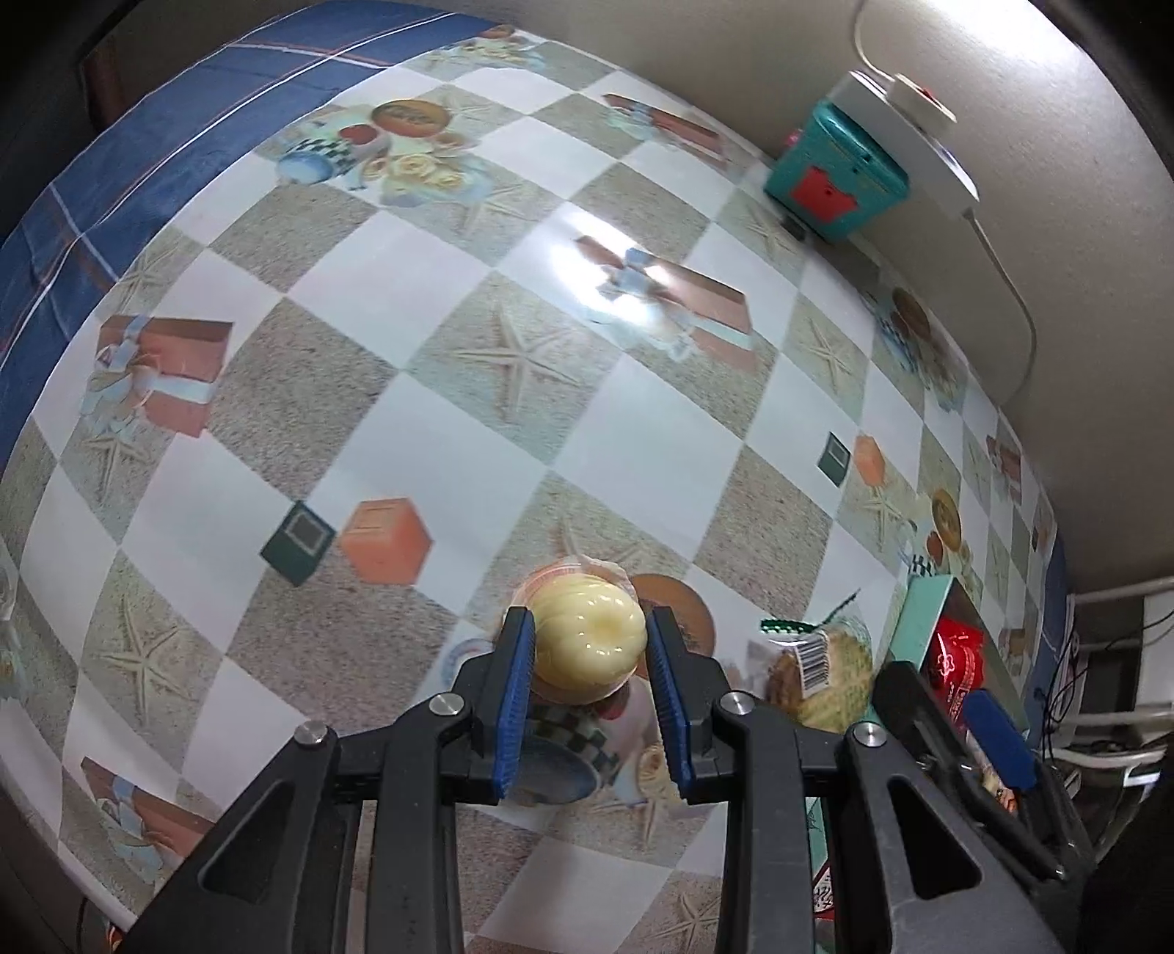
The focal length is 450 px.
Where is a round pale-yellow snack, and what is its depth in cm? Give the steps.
Location: (588, 627)
Endpoints: (583, 574), (593, 686)
Span in pixels = √((593 - 583)² + (686 - 574)²) = 112 px
Actual span ≈ 3.2 cm
Distance = focal length × actual span / span in pixels = 450 × 3.2 / 112 = 12.9 cm
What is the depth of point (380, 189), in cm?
15.9
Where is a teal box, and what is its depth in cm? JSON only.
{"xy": [833, 180], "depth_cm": 20.5}
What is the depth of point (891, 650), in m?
0.20
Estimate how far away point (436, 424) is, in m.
0.15
